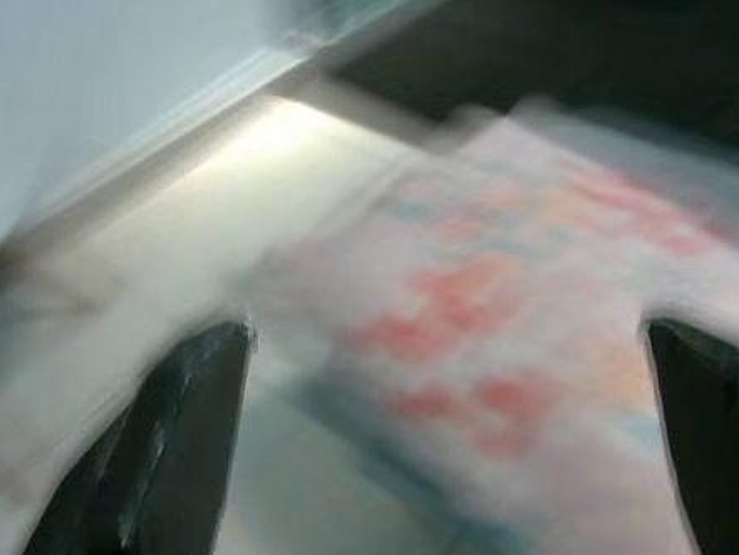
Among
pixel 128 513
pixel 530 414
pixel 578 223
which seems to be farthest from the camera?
pixel 578 223

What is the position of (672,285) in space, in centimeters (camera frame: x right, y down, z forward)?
(23.7, 0.7, 52.3)

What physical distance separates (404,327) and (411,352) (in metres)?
0.02

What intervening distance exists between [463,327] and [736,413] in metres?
0.45

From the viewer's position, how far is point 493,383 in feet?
1.64

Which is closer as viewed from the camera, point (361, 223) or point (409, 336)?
point (409, 336)

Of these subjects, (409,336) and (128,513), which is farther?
(409,336)

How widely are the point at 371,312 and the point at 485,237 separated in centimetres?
11.8

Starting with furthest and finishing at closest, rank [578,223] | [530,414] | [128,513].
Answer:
[578,223]
[530,414]
[128,513]

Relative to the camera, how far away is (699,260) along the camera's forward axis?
544mm

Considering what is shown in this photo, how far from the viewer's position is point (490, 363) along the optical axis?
1.668 ft

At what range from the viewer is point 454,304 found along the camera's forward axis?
0.55 meters

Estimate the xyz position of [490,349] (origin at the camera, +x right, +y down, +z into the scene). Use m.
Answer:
(0.091, 0.054, 0.515)

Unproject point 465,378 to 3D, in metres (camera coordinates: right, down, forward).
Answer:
(0.071, 0.075, 0.510)

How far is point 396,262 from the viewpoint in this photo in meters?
0.60

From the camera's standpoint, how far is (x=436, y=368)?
52.3 centimetres

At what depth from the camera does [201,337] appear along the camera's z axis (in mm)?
101

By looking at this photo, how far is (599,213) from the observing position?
1.932 feet

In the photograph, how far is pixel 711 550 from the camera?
0.09 m

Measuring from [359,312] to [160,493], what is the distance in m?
0.50

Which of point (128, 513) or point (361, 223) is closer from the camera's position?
point (128, 513)

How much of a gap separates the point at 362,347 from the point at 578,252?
0.637ft
